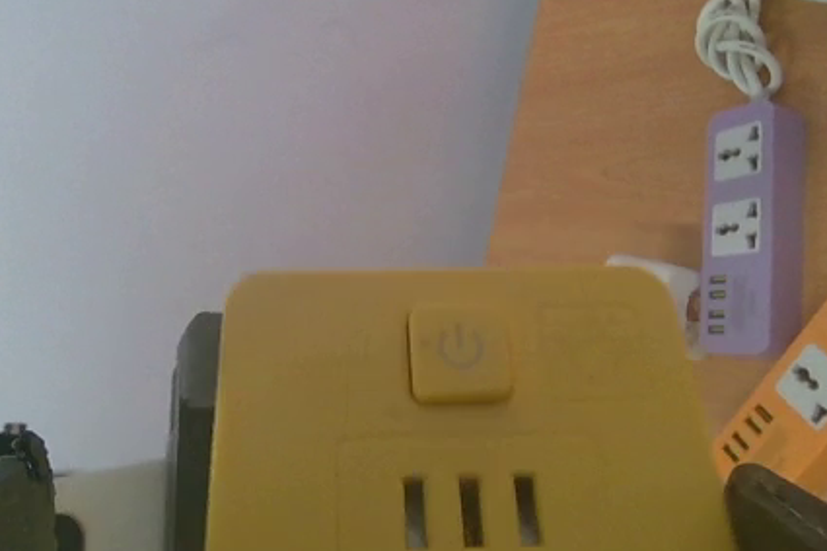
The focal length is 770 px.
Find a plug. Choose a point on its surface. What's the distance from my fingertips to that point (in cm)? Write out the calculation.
Where the fingertips would meet: pixel (380, 501), depth ≈ 9.5 cm
Plug: pixel (755, 162), depth ≈ 46.8 cm
Ahead = object depth - fingertip depth = 46.8 - 9.5 = 37.3 cm
Right of the fingertips ≈ 23.3 cm
Down from the fingertips ≈ -7.5 cm
Distance = sqrt(ahead^2 + right^2 + down^2) = sqrt(37.3^2 + 23.3^2 + (-7.5)^2) = 44.6 cm
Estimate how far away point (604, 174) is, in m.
0.631
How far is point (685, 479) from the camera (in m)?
0.086
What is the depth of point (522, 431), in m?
0.088
